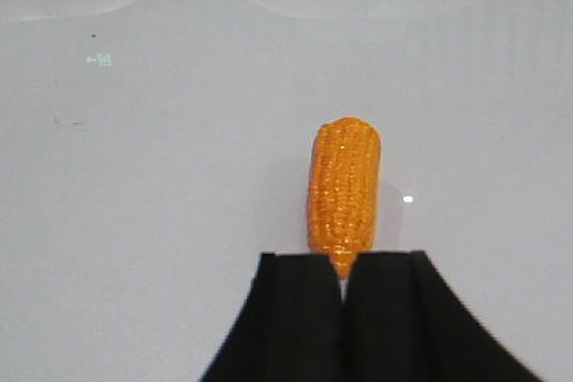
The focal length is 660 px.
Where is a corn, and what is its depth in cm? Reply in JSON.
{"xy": [345, 156], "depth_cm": 40.8}
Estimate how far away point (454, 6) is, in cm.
77.6
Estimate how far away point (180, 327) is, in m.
0.349
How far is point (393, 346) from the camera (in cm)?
9.5
